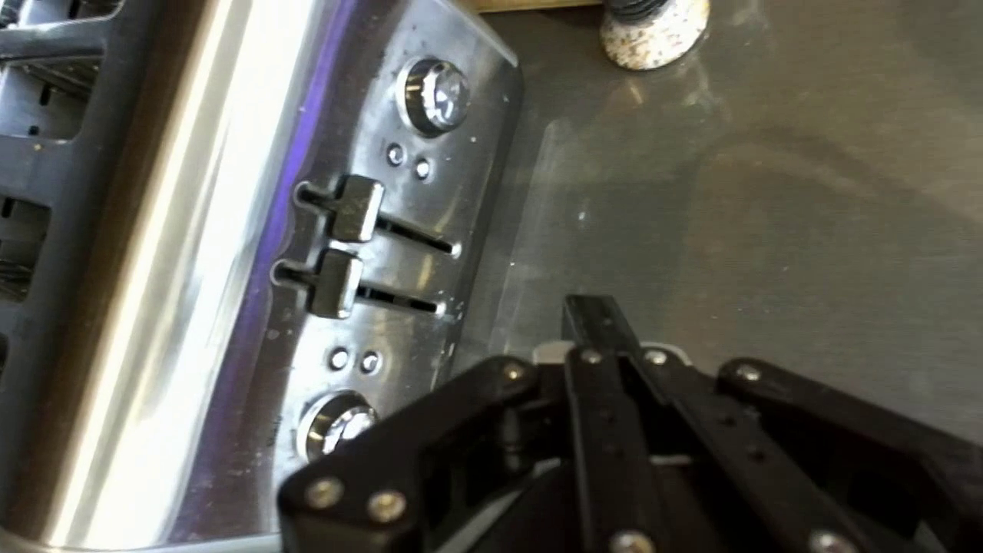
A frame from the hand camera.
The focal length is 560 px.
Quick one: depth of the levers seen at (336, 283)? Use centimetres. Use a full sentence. Along the camera's viewing axis, the levers seen at (336, 283) is 23.9 centimetres out.
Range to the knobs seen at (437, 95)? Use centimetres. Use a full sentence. From the viewpoint of this photo, the knobs seen at (437, 95) is 27.6 centimetres away.
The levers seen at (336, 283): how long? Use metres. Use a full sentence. In the real world, the longest dimension of the levers seen at (336, 283) is about 0.029 metres.
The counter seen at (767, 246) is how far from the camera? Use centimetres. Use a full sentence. The depth of the counter seen at (767, 246) is 28.3 centimetres.
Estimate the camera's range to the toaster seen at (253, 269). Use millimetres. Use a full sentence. Seen from the camera, the toaster seen at (253, 269) lies at a depth of 224 millimetres.
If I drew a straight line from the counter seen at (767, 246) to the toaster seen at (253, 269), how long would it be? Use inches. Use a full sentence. The counter seen at (767, 246) and the toaster seen at (253, 269) are 9.5 inches apart.
